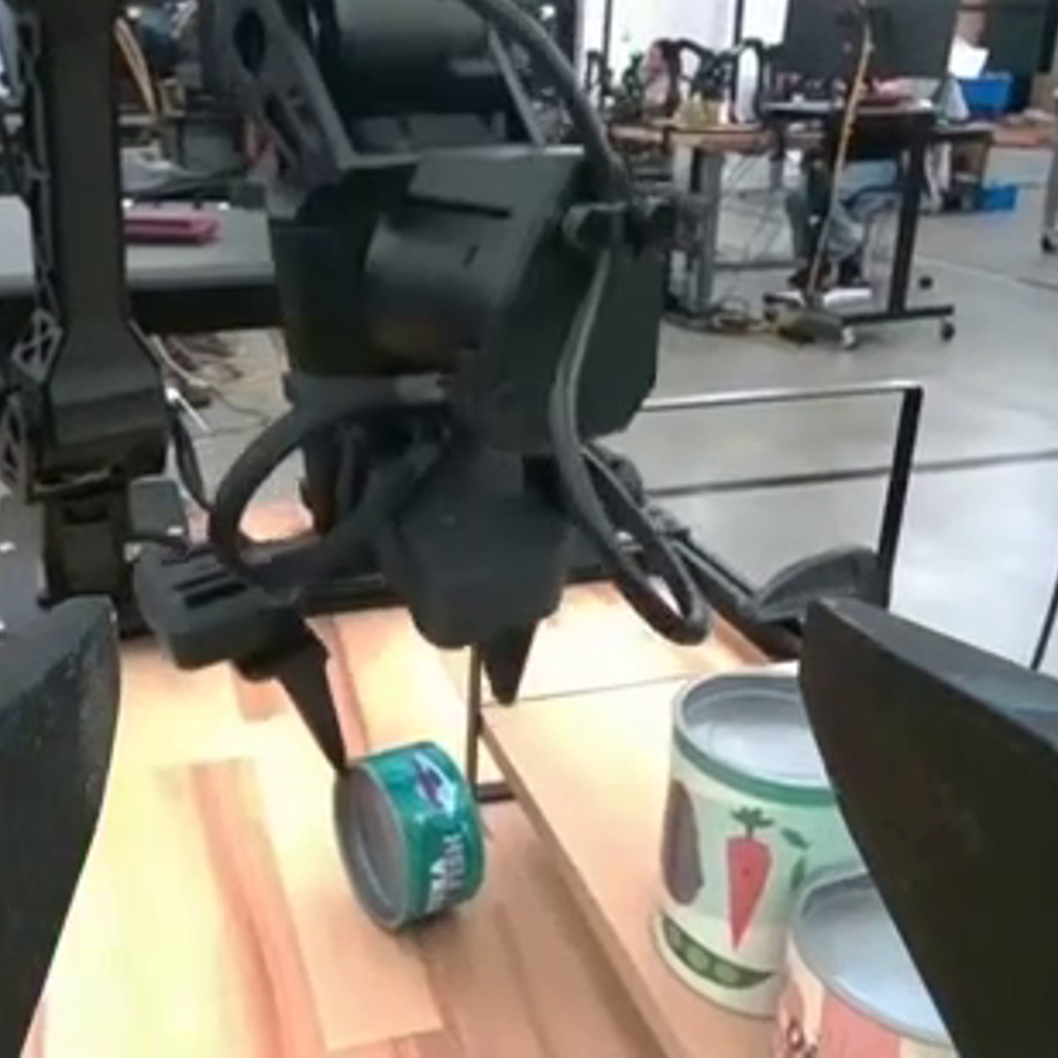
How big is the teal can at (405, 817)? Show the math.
True span ≈ 6.2 cm
Edge pixels: (384, 754), (437, 914)
Apparent span = √((437 - 384)² + (914 - 754)²) = 169 px
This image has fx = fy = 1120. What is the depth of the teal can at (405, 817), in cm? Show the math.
Depth = focal length · true span / apparent span = 1120 · 6.2 / 169 = 41.1 cm
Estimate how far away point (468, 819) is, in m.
0.42
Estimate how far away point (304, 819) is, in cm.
49.1
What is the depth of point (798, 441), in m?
3.35
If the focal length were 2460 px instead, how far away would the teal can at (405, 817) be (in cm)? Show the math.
Depth = focal length · true span / apparent span = 2460 · 6.2 / 169 = 90.2 cm
